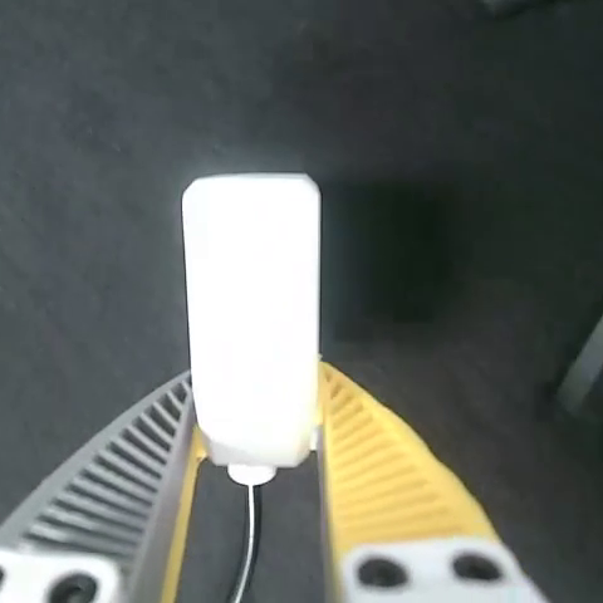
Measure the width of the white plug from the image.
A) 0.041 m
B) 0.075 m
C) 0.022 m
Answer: C
